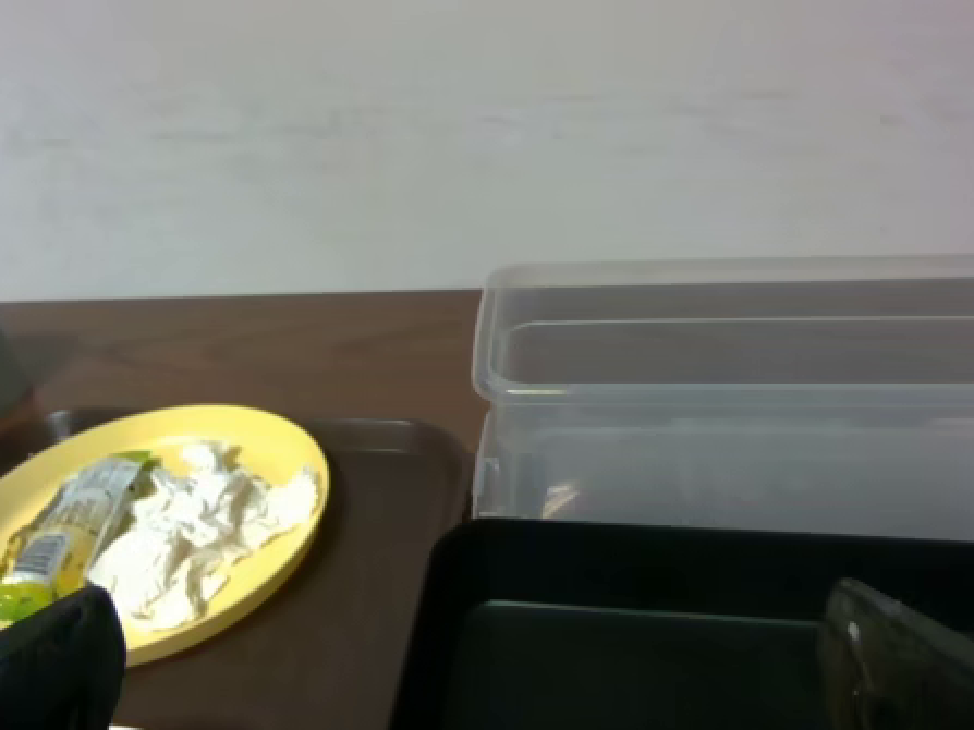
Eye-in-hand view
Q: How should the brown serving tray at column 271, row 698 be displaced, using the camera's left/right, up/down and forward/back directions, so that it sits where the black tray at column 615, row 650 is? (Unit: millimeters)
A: 138 millimetres right, then 15 millimetres up, then 10 millimetres forward
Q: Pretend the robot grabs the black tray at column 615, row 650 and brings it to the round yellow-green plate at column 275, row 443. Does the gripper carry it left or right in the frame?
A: left
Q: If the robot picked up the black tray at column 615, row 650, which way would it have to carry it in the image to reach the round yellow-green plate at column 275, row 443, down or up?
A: up
